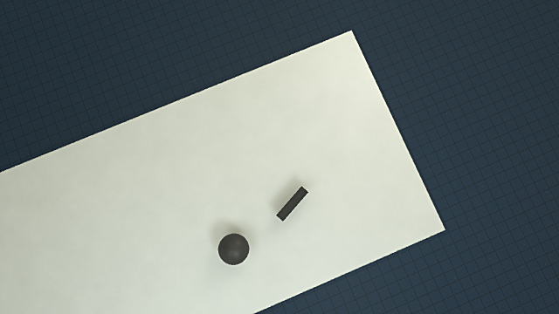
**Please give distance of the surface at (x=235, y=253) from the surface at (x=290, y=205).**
15.4 centimetres

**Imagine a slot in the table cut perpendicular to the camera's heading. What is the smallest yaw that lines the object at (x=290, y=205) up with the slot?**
49 deg

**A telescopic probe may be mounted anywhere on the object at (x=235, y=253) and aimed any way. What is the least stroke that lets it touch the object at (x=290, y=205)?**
8.3 centimetres

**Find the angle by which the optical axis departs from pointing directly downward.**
7 deg

